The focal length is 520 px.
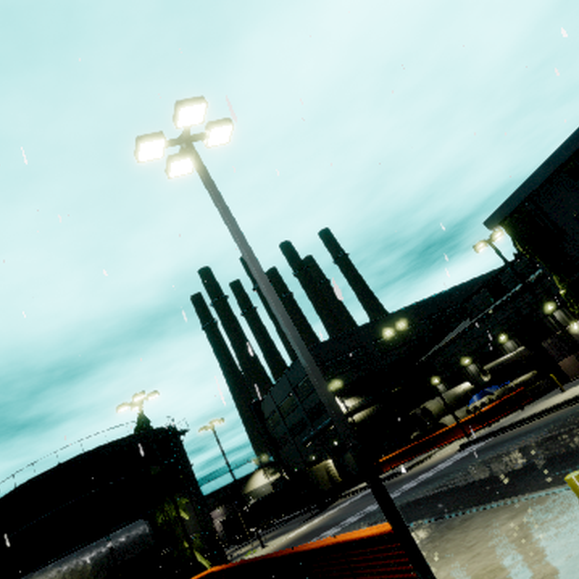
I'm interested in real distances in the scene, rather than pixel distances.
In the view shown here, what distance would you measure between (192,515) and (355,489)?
16480 millimetres

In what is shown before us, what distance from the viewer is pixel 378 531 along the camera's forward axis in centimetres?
1023

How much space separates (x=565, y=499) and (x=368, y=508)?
2335 centimetres

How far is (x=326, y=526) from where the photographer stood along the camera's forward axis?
118 ft

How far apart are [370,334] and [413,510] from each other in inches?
1820

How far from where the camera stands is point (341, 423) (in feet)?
31.4

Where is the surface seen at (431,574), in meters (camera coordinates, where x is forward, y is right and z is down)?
(8.93, 1.99, 4.15)

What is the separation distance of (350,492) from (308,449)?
55.8ft

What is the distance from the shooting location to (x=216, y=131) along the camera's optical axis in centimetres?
1188

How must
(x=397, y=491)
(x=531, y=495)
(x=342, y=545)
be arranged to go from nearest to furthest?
(x=342, y=545) < (x=531, y=495) < (x=397, y=491)

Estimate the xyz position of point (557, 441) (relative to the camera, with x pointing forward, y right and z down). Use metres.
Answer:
(21.12, 9.21, 5.08)

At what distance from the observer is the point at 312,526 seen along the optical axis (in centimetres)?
4243

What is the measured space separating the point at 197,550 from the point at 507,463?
31.8 m

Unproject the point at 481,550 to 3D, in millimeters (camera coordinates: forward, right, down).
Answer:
(10773, 3282, 4530)

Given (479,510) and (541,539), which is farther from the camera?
(479,510)

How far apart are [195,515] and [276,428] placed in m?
33.6

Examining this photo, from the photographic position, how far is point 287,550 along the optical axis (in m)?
15.0

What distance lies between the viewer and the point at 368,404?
6258 centimetres

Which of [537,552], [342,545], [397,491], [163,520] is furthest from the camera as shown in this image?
[163,520]

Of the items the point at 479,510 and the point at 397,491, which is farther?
the point at 397,491

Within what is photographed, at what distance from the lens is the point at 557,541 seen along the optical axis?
9.15 meters

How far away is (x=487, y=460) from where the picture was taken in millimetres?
26115

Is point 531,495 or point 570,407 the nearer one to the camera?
point 531,495
